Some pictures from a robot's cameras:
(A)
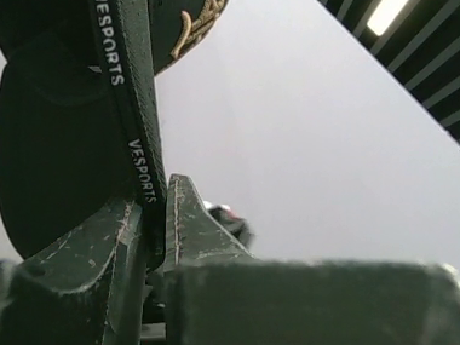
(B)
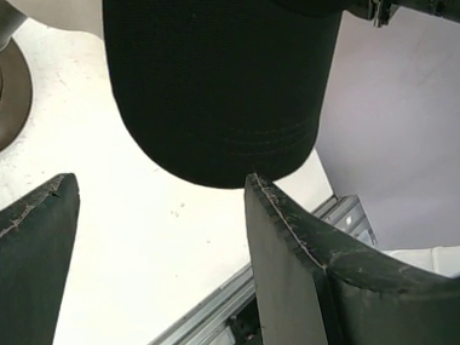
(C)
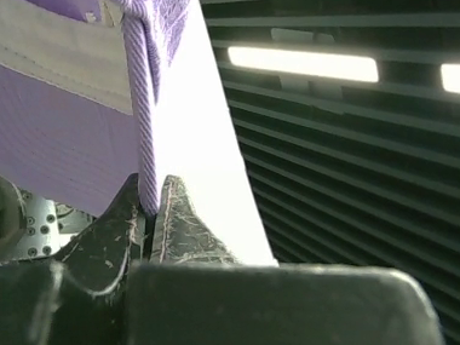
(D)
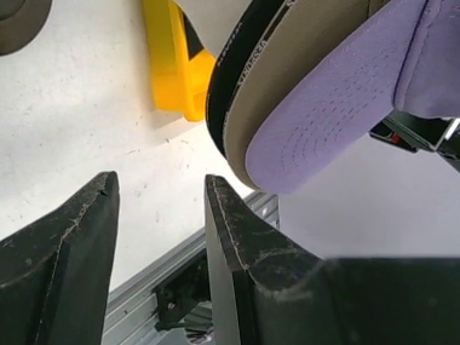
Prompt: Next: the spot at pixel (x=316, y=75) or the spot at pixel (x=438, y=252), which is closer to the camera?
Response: spot at pixel (x=316, y=75)

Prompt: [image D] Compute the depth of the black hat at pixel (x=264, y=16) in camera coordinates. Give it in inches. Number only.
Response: 6.8

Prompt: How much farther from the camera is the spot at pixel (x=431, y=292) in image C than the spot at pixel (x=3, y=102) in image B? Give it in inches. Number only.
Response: 97.0

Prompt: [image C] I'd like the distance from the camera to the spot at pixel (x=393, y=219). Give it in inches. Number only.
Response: 110.2

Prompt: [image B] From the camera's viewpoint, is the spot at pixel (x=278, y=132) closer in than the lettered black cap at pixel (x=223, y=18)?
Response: No

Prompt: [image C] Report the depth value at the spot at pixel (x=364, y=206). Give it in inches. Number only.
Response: 117.0

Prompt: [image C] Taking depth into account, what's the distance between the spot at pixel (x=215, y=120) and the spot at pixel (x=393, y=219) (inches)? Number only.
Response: 83.6

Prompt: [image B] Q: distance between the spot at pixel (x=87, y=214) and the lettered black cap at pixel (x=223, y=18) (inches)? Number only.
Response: 13.9

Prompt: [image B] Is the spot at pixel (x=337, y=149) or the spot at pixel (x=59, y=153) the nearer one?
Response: spot at pixel (x=59, y=153)

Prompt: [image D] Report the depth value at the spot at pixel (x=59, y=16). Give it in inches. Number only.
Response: 18.2

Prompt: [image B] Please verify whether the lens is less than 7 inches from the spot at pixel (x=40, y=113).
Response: No

